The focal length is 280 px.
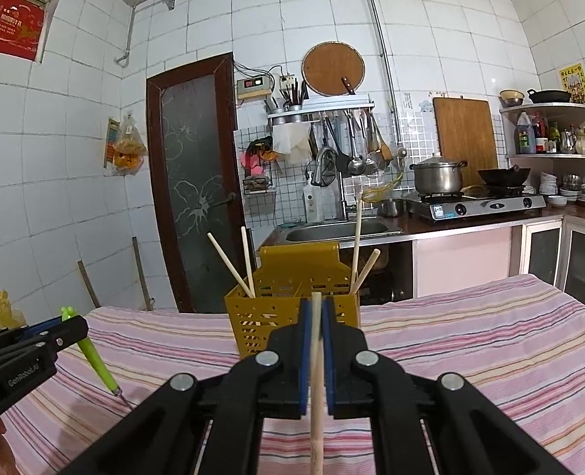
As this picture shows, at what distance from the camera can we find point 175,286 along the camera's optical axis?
1.833 metres

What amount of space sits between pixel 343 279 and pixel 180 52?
1929mm

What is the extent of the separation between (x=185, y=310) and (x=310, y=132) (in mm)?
1469

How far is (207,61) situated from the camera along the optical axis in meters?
1.482

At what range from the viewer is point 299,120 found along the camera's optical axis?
1.431m

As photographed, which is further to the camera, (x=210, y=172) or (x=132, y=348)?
(x=210, y=172)

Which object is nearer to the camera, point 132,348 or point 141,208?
point 132,348

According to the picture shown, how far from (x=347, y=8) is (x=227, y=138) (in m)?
1.182

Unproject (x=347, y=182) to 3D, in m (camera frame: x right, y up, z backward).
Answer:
(0.307, 0.310, -1.503)

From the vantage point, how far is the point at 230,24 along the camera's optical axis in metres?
1.408

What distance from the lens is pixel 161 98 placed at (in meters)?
1.572

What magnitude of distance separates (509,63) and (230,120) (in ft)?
6.758

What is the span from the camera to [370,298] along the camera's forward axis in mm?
1407

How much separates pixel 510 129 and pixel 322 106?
51.69 inches

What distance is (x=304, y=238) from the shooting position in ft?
4.070

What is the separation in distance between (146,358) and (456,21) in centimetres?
237.1

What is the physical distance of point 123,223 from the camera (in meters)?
1.665

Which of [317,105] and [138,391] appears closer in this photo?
[138,391]

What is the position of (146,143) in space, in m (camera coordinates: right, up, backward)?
(-1.008, 0.631, -1.627)

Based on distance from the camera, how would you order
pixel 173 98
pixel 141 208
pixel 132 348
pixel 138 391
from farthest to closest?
pixel 141 208 → pixel 173 98 → pixel 132 348 → pixel 138 391

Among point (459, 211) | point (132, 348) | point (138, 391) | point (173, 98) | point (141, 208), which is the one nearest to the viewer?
point (138, 391)

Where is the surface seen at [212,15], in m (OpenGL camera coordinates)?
(-0.592, 1.518, -1.399)

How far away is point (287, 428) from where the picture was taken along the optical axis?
0.804 feet
